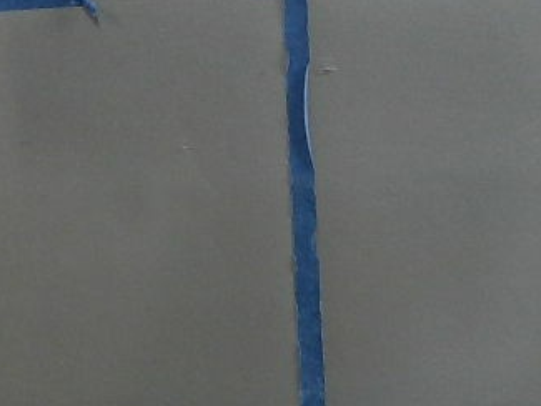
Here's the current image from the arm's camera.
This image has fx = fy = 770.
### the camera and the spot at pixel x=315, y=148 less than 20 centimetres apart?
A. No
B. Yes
A

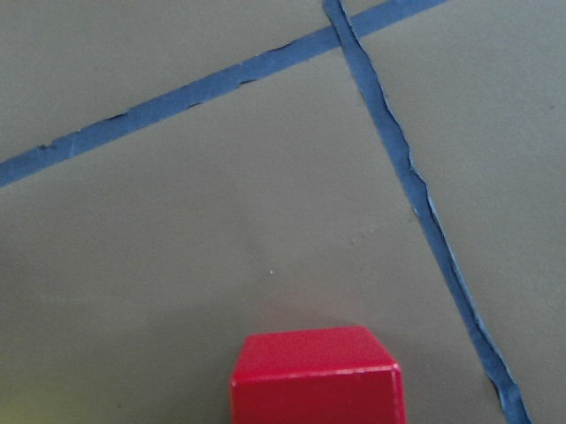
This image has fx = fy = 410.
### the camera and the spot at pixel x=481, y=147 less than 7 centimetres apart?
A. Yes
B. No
B

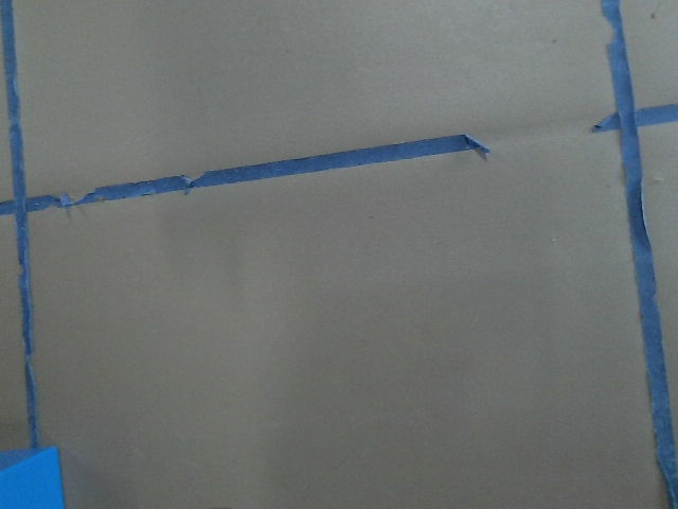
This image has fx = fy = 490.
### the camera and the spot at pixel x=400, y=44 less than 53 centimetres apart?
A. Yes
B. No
A

